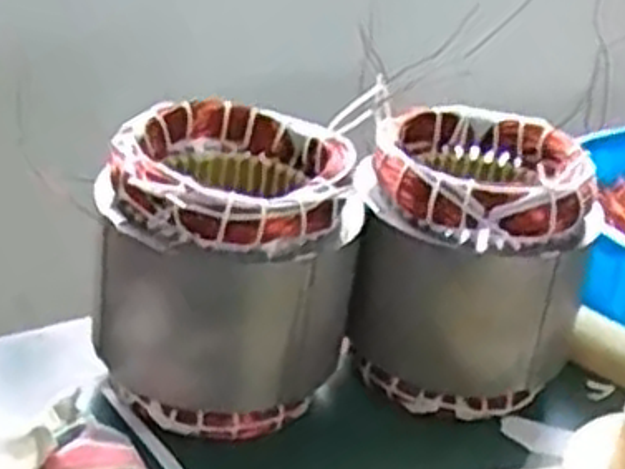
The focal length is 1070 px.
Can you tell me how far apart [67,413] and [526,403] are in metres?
0.29

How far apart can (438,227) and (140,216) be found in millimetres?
174

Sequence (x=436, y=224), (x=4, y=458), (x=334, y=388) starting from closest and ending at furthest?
(x=4, y=458) < (x=436, y=224) < (x=334, y=388)

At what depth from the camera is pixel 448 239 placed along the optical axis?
2.083ft

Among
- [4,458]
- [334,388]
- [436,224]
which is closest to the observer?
[4,458]

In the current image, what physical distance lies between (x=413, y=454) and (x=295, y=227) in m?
0.20

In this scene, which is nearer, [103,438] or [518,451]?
[103,438]

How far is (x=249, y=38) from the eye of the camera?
5.373ft

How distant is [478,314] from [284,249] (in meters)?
0.14

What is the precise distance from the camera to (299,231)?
0.59 m

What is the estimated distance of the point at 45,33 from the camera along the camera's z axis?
1463 mm

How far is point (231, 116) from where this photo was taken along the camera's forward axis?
67.4cm

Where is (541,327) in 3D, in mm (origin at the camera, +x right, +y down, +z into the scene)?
(141, 57, 659)

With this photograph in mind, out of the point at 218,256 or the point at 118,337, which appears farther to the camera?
the point at 118,337

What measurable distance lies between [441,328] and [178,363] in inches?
6.39

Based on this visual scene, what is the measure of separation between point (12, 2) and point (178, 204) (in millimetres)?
946

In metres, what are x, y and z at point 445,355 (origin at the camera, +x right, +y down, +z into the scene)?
(0.082, 0.075, 0.666)

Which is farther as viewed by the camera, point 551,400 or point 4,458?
point 551,400

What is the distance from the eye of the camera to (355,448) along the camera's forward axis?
0.70 metres

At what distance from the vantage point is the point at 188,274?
605mm

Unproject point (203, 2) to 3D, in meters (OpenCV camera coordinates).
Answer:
(-0.158, -0.336, 1.556)

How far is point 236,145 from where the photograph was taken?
680 mm

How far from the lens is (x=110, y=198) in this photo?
0.61m
